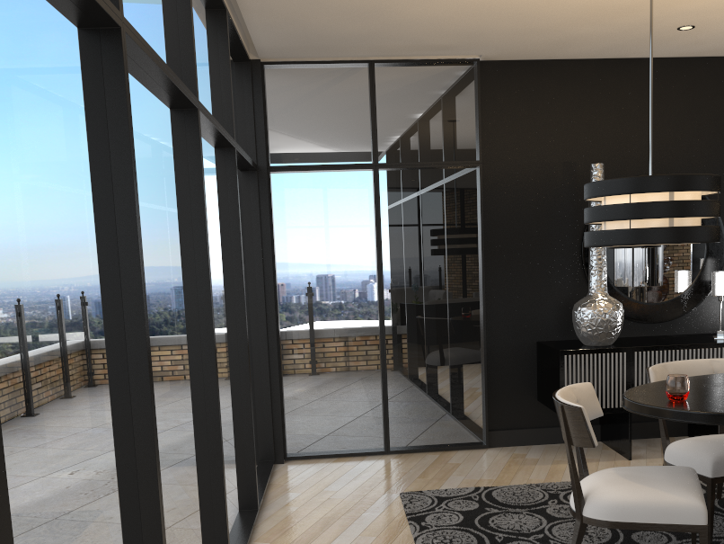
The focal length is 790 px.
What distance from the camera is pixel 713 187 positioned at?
3.07 m

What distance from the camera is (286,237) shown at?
5600 mm

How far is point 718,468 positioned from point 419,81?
10.8ft

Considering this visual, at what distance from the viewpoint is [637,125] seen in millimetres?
5706

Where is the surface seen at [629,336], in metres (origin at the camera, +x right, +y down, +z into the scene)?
(1.96, 0.47, 5.72)

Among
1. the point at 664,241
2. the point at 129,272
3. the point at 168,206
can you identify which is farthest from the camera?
the point at 664,241

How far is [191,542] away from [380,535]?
4.52 ft

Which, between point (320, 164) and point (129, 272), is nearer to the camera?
point (129, 272)

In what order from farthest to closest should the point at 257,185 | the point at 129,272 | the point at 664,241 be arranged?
1. the point at 257,185
2. the point at 664,241
3. the point at 129,272

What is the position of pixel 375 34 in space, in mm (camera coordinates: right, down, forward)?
(89, -1412, 4966)

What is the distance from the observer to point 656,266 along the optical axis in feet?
18.7

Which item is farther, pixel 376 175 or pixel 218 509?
pixel 376 175

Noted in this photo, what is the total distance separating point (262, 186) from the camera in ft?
17.9

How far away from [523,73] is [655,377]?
102 inches

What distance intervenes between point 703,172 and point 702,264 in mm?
662

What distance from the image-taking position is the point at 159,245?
8.68 feet

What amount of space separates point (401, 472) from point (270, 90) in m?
2.72

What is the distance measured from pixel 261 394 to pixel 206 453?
2.21 meters

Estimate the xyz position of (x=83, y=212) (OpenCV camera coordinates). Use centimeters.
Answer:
(-64, -13, 189)

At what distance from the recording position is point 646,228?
3.03m

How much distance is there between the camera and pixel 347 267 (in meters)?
5.62

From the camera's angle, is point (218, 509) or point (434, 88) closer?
point (218, 509)

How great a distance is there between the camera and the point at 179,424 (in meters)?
2.74
